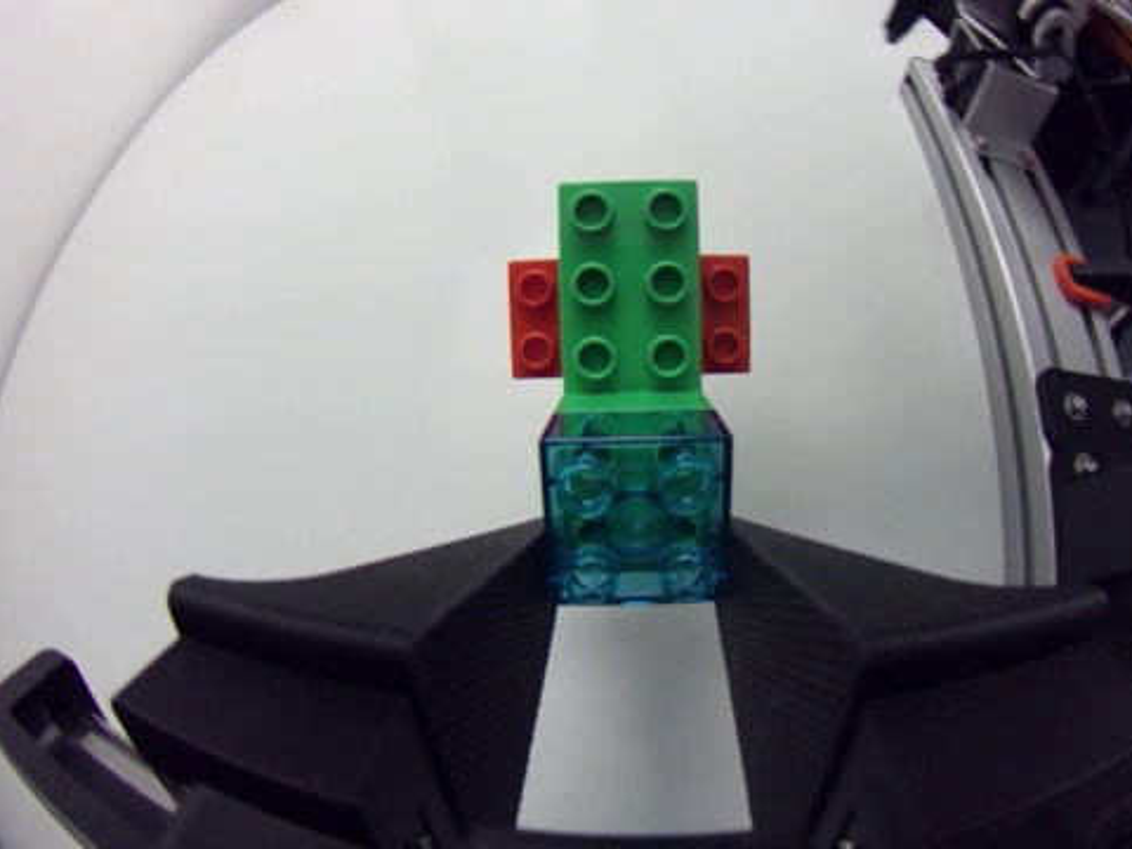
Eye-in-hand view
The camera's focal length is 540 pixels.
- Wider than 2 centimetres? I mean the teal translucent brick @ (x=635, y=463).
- yes
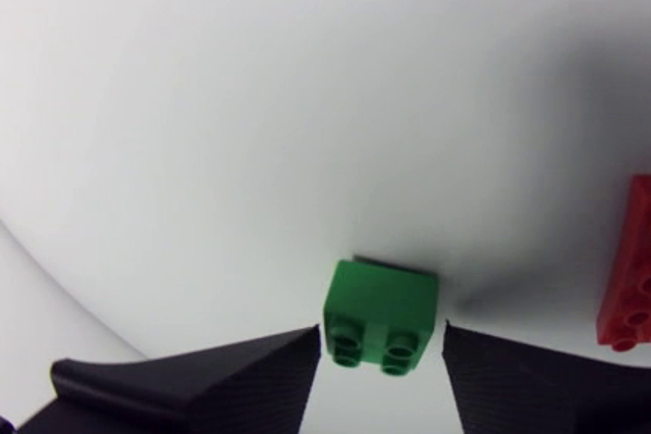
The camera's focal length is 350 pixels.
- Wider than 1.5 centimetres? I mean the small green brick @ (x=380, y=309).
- yes
